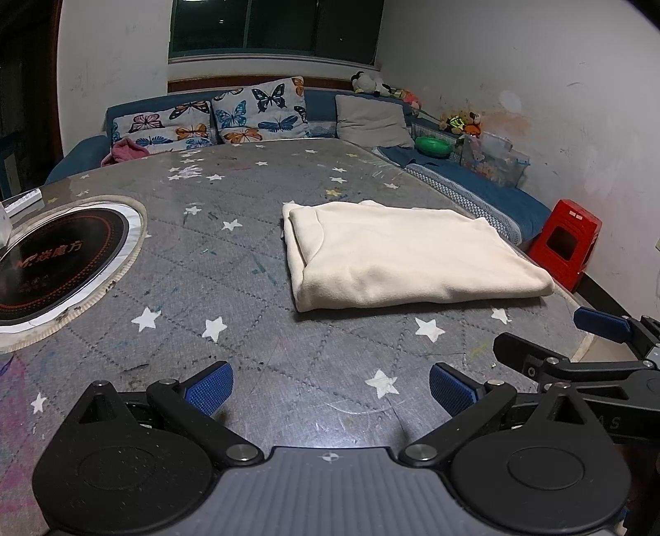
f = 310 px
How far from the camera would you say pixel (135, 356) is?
approx. 17.9 cm
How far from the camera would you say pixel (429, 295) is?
approx. 24.0 cm
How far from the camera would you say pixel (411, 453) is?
approx. 6.0 cm
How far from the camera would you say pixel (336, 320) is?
approx. 23.1 cm
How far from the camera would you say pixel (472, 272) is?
approx. 26.0 cm
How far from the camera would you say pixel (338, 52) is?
approx. 232.9 cm
